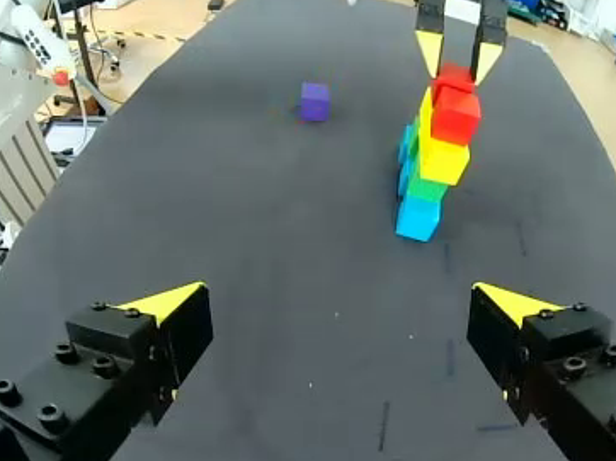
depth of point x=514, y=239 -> 30.9 cm.
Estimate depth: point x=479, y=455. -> 19.8 cm.
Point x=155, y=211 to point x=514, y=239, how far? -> 33.5 cm.
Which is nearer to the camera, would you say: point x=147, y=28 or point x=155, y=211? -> Point x=155, y=211.
